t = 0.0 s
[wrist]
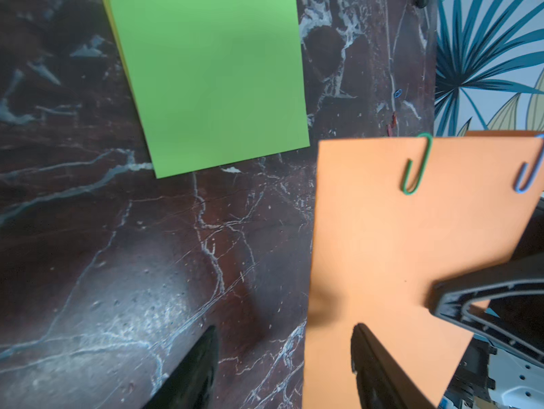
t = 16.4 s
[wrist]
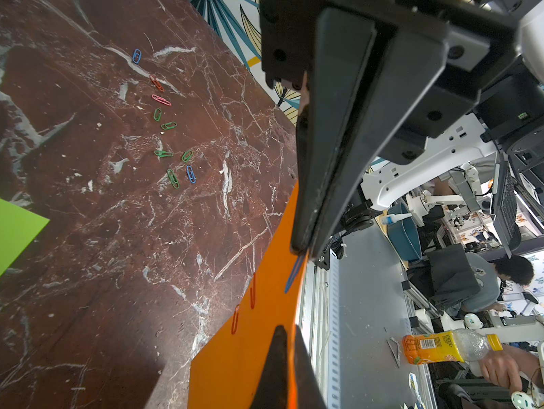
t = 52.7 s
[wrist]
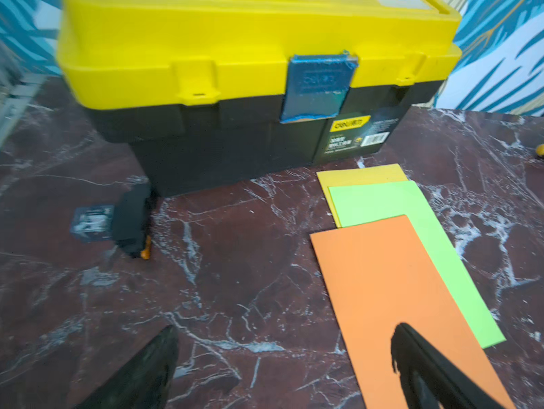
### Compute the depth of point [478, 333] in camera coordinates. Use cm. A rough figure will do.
Estimated at 24 centimetres.

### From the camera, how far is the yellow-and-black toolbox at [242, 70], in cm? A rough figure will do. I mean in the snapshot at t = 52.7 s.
Roughly 17 centimetres from the viewpoint.

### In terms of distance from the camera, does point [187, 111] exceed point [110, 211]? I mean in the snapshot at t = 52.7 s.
No.

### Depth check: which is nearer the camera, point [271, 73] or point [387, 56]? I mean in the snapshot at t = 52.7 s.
The closer one is point [271, 73].

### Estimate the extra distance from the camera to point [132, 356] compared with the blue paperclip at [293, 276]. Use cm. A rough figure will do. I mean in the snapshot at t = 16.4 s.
Roughly 13 centimetres.

